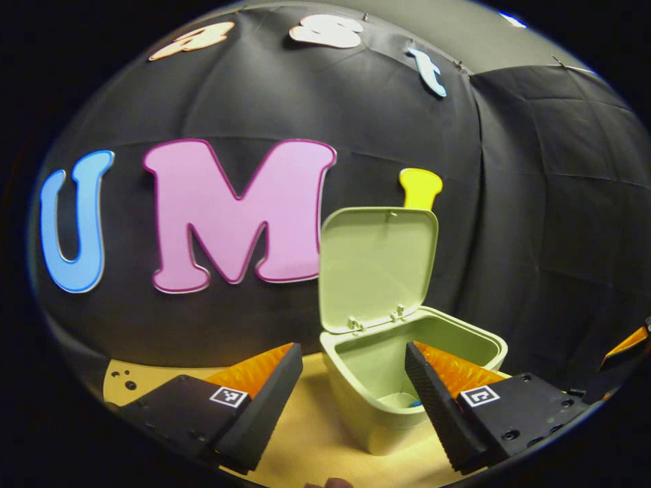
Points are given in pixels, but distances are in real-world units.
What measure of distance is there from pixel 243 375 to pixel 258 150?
369mm

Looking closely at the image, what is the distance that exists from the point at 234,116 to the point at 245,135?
0.176 ft

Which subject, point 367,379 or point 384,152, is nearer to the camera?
point 367,379

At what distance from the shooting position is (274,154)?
0.35 meters

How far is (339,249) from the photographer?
260 mm

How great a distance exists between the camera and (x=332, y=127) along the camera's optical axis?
0.38 m

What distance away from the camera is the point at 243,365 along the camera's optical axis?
10.2cm

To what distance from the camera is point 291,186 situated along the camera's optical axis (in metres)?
0.38

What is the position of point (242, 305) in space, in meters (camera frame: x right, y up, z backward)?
(-0.166, -0.134, -0.389)

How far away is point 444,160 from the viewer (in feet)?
1.70

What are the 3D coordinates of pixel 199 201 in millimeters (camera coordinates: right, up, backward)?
(-215, 81, -315)

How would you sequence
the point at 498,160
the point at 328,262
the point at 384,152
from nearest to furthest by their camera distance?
the point at 328,262 < the point at 384,152 < the point at 498,160

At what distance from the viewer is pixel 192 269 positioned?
0.33 m

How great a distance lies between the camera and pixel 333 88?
35.8 cm

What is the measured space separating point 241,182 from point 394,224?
0.853 ft

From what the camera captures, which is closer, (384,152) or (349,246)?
(349,246)

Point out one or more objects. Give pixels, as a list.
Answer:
- bin (384, 414)
- blue crumpled paper (416, 404)

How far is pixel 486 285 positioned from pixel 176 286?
2.993 ft
